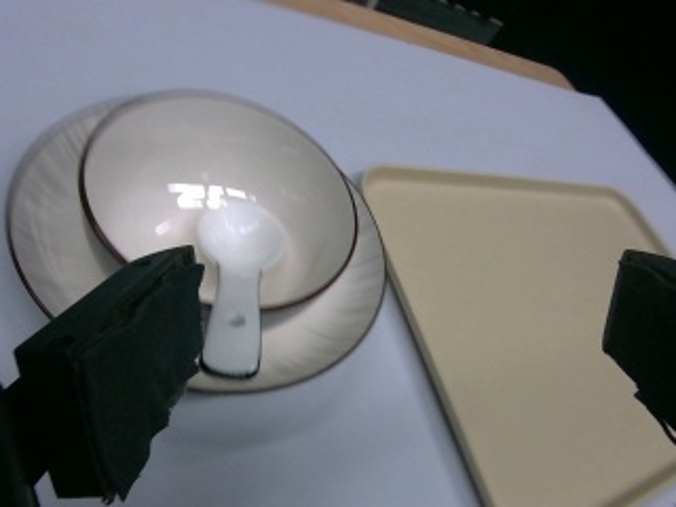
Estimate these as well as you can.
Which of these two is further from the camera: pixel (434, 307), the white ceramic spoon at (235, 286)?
Pixel (434, 307) lies farther out.

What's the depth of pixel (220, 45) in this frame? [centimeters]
That's 37.0 centimetres.

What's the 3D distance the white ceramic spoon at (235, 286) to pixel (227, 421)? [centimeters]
Around 7.5 centimetres, point to point.

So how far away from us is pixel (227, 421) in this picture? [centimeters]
It's about 20.9 centimetres away.

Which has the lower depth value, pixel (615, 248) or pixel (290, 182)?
Going with pixel (290, 182).

